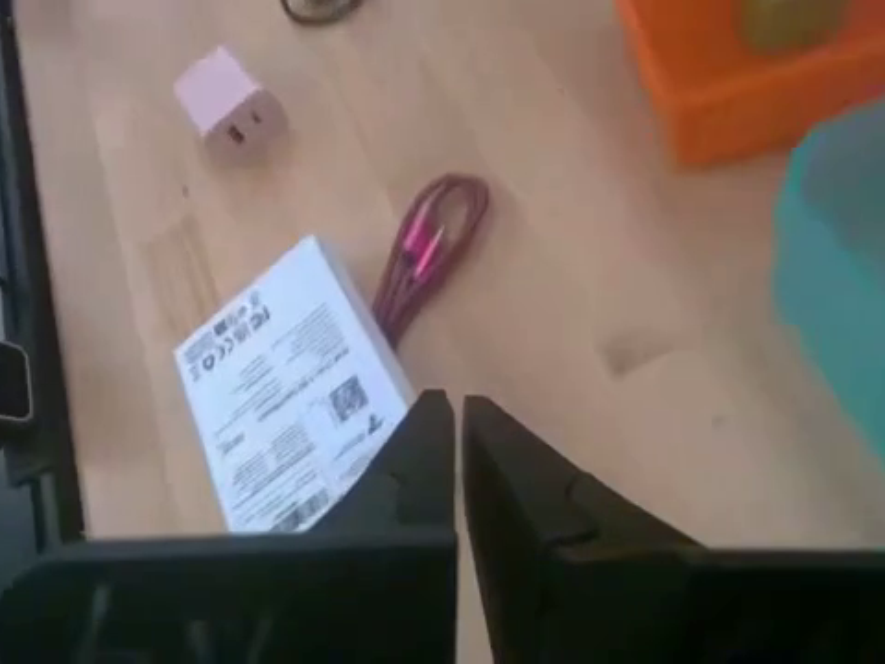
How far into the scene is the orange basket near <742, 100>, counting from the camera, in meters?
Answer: 0.193 m
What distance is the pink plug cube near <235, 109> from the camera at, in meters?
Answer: 0.293 m
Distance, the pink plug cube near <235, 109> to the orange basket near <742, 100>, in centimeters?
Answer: 22.1 cm
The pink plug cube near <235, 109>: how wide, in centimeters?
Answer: 3.8 cm
